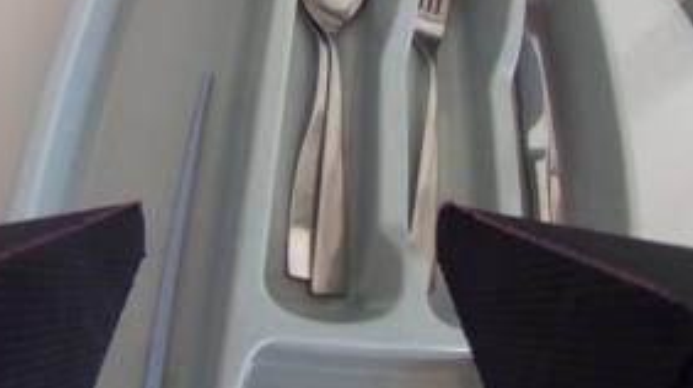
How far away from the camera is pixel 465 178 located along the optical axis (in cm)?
29.1

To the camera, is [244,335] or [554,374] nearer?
[554,374]

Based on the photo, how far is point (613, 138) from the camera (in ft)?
0.932

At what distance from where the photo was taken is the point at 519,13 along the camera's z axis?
11.29 inches

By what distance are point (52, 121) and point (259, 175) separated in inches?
3.13

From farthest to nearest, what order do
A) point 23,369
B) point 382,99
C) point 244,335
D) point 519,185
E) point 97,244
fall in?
point 519,185 > point 382,99 > point 244,335 > point 97,244 > point 23,369

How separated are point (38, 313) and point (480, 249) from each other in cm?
7.5

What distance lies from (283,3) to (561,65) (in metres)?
0.189

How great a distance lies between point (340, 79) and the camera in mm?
287

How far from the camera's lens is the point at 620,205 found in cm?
27.1

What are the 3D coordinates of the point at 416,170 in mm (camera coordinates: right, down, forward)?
(36, -11, 284)

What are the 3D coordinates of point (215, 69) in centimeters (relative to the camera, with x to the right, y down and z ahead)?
(-6.5, -6.1, 26.7)

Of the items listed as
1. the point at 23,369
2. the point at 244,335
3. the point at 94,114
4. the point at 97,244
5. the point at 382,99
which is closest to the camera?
the point at 23,369

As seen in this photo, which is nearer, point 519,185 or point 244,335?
point 244,335

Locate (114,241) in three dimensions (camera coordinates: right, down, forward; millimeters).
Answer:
(-43, 10, 100)

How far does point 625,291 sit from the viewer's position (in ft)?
0.199

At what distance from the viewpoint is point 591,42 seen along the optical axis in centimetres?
30.8

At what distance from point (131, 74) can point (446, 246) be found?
19.5 centimetres

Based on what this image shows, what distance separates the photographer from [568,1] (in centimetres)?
32.4

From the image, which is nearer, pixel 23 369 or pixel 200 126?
pixel 23 369

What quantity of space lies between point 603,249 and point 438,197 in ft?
0.689

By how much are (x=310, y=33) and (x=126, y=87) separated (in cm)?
10.3

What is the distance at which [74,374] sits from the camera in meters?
0.087
